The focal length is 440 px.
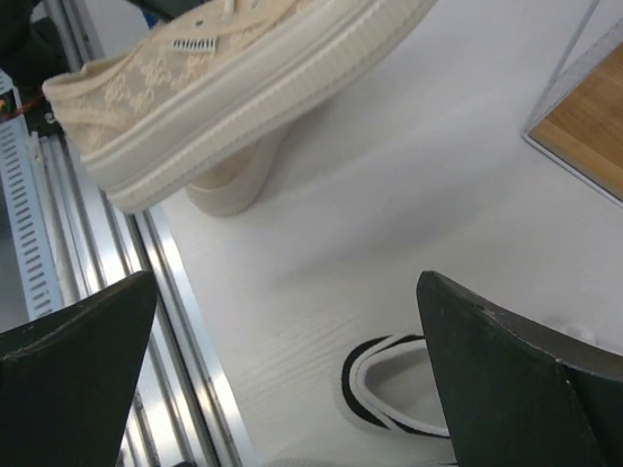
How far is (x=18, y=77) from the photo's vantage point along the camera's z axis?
52.5cm

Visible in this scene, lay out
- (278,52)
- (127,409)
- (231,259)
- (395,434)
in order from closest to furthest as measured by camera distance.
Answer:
(127,409), (278,52), (395,434), (231,259)

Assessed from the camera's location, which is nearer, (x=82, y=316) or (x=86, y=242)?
(x=82, y=316)

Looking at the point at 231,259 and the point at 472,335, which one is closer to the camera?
the point at 472,335

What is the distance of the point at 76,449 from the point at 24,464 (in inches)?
0.75

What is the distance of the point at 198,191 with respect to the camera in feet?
1.42

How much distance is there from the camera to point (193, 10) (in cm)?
24.1

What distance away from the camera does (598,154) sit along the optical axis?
413 millimetres

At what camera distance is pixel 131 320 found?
12.4cm

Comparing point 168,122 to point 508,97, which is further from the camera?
point 508,97

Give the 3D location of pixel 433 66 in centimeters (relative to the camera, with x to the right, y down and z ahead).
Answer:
(13.4, -18.5, 48.8)

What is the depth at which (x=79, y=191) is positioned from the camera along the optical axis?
49.6 centimetres

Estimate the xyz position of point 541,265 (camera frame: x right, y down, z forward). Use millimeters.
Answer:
(204, 28, 397)

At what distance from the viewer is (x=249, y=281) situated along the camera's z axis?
430 mm

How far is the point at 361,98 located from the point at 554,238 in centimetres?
24.0

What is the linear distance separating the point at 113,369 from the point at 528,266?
0.38 meters

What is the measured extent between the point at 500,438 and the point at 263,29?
0.670ft

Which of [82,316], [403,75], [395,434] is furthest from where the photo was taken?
[403,75]

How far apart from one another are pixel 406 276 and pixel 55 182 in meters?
0.41

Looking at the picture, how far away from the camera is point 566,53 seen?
464 mm

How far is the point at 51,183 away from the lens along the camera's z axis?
505 millimetres

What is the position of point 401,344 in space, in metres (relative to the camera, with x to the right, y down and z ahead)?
(0.063, 0.079, 0.315)

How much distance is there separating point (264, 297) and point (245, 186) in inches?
4.37
